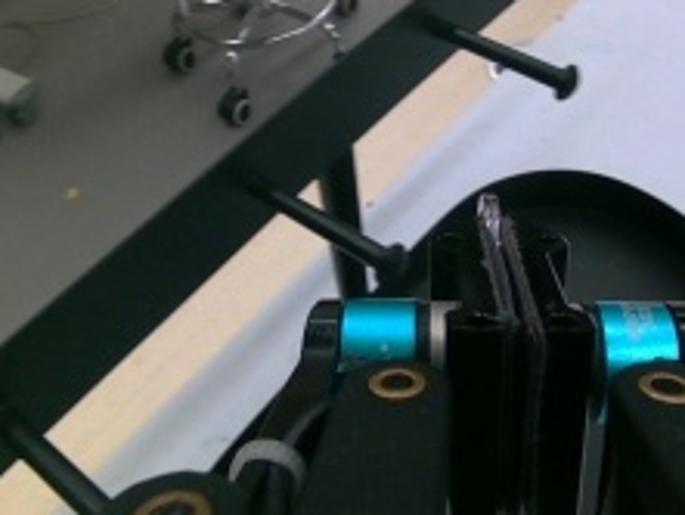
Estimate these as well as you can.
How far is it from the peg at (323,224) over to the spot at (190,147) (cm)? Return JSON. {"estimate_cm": 123.7}
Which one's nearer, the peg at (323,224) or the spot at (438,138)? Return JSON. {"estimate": "peg at (323,224)"}
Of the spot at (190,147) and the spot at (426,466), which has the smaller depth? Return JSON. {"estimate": "spot at (426,466)"}
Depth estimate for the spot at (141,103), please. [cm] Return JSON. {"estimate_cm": 141.3}
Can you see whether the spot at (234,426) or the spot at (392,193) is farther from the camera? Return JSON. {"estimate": "spot at (392,193)"}
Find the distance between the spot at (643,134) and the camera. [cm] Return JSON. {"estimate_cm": 38.1}
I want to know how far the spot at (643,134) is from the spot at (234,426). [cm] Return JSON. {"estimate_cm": 28.0}
